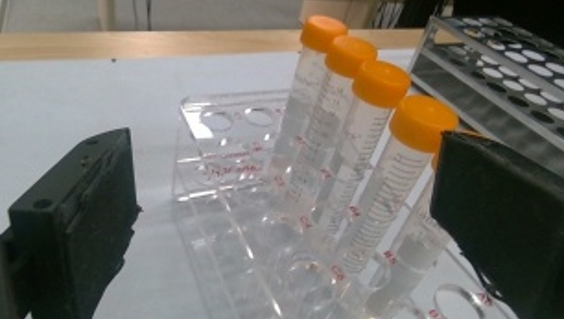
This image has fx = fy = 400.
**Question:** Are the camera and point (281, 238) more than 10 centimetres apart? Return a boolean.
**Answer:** True

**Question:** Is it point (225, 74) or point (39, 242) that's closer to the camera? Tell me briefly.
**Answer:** Looks like point (39, 242).

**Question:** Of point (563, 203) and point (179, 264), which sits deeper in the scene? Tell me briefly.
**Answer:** It would be point (179, 264).

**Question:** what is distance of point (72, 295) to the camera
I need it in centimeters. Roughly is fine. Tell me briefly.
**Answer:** I'd estimate 6 centimetres.

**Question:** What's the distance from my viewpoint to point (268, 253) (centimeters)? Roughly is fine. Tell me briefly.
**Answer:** Roughly 14 centimetres from the viewpoint.

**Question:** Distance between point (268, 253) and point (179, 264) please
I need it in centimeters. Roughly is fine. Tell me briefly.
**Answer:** About 9 centimetres, straight-line.

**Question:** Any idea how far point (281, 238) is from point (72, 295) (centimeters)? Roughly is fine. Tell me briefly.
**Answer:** I get 9 centimetres.

